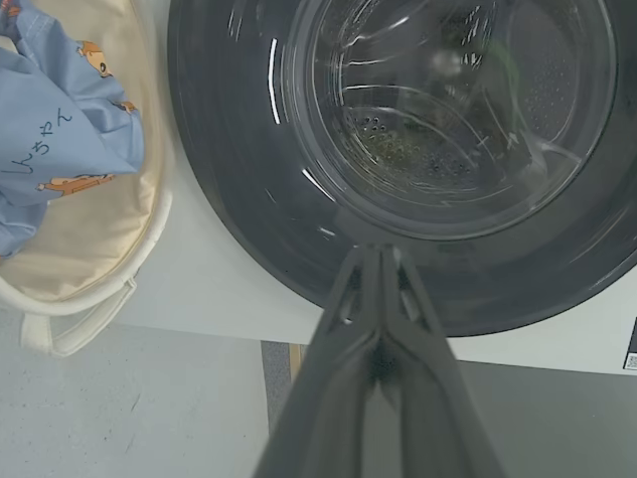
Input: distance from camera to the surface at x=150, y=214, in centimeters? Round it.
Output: 51 cm
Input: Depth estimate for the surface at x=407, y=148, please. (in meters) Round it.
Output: 0.49 m
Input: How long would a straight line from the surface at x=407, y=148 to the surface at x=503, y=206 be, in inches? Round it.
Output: 4 in
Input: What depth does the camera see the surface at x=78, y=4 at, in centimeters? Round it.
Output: 46 cm
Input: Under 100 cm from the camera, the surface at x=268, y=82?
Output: yes
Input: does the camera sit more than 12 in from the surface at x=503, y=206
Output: yes
